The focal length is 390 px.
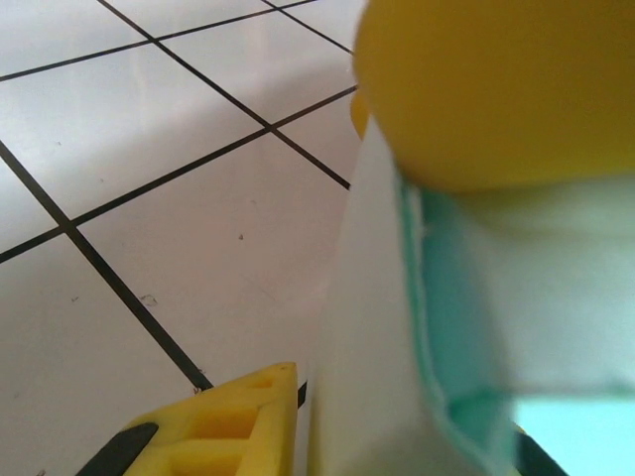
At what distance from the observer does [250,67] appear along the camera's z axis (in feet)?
0.740

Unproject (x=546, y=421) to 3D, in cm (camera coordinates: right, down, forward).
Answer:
(7.1, 5.6, 12.0)

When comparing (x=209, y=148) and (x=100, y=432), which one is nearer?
(x=100, y=432)

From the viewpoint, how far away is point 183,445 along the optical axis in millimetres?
58

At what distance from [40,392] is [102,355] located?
1.7 cm

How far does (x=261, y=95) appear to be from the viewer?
0.688 feet

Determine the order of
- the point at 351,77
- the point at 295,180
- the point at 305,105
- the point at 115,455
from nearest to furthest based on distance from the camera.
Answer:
the point at 115,455 → the point at 295,180 → the point at 305,105 → the point at 351,77

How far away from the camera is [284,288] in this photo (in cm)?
13.9

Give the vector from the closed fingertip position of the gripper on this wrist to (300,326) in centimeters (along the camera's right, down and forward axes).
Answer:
(-0.7, -0.5, 3.7)

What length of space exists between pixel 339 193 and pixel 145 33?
0.162 metres

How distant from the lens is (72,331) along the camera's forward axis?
4.63 inches

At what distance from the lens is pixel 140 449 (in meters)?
0.057

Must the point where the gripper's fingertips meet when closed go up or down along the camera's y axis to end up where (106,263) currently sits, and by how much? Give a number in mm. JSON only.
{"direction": "up", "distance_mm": 26}

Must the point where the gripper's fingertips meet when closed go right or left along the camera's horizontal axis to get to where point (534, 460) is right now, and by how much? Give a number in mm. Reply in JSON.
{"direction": "right", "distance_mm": 30}

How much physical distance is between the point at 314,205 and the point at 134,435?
0.118m

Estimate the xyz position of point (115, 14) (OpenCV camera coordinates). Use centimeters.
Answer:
(-12.3, -13.9, 23.8)

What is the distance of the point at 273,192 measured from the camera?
0.549 feet

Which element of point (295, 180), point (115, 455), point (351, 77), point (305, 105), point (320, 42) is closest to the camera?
point (115, 455)

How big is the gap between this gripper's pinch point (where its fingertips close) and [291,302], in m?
0.045

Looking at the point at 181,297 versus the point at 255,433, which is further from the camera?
the point at 181,297

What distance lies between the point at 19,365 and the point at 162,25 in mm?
212

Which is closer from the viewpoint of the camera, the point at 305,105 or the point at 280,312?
the point at 280,312

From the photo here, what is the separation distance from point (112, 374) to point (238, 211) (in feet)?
0.239

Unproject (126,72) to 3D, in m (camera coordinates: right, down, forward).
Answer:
(-0.099, -0.087, 0.203)

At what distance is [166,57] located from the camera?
0.716 ft

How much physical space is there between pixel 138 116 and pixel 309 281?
11.6 centimetres

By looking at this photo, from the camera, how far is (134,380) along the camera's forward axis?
11.2cm
